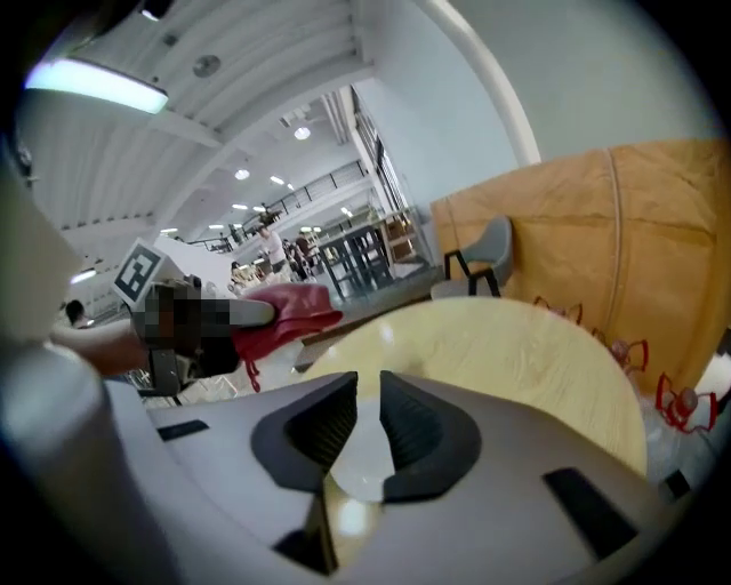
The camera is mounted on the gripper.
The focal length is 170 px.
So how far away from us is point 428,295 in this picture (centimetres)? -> 168.6
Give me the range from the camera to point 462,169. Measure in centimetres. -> 100.2
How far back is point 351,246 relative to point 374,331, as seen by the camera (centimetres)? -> 203.3
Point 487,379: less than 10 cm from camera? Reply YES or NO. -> NO
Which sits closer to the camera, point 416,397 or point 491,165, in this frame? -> point 416,397
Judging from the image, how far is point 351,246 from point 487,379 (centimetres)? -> 242.7
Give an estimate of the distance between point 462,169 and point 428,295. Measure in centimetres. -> 115.7
